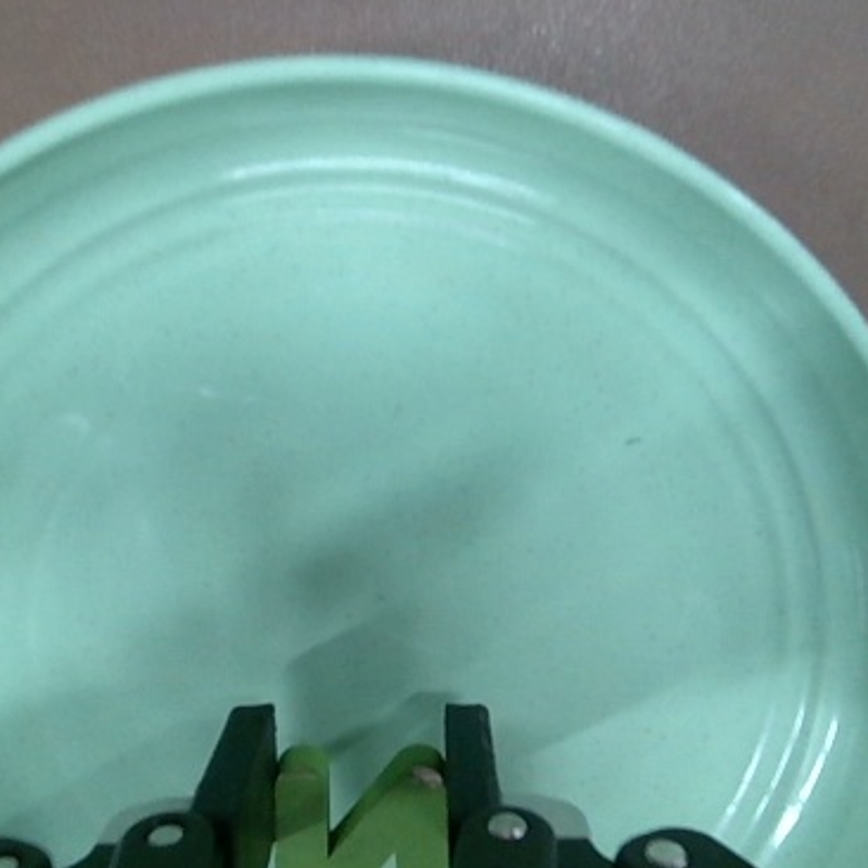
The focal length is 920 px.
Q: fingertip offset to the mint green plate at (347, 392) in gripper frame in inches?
0.0 to the left, 2.6 up, 0.0 forward

